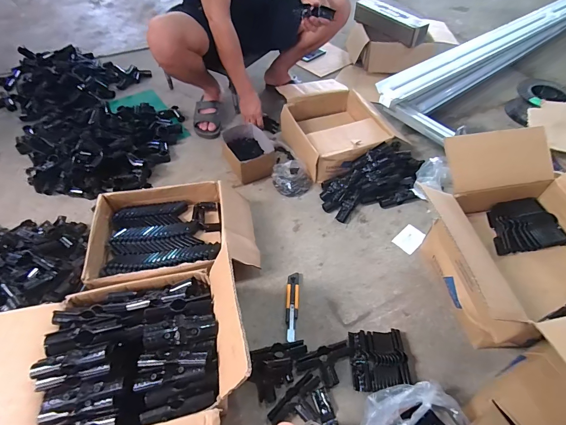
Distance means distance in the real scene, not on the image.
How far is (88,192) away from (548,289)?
1282mm

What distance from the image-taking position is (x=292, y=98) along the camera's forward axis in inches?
48.01

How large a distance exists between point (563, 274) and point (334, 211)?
0.58 m

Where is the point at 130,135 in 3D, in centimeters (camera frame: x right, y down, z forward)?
(-53.3, -27.1, 116.7)

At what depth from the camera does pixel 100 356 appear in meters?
0.59

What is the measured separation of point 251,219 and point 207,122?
1.693 feet

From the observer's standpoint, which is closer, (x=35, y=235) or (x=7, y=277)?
(x=7, y=277)

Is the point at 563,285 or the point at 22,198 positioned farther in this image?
the point at 22,198

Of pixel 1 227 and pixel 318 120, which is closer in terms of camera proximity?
pixel 1 227

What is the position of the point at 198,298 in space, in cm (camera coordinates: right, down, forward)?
(-17.6, 18.1, 69.3)

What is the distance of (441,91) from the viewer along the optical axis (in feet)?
4.26

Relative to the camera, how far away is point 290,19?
1329mm

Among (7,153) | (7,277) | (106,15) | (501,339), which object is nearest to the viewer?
(501,339)

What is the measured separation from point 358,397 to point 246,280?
1.284ft

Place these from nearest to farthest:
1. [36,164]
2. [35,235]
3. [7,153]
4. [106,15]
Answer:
[35,235] → [36,164] → [7,153] → [106,15]

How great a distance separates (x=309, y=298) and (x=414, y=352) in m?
0.29

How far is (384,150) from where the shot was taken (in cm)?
105.7

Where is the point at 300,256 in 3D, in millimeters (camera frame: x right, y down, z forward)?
(50, 128, 954)

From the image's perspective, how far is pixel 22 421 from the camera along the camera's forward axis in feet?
1.90

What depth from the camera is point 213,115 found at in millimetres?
1316

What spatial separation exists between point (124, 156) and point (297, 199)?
593 millimetres

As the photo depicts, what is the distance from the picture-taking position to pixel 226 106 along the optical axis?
53.32 inches

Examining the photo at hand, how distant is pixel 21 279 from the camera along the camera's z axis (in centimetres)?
82.0
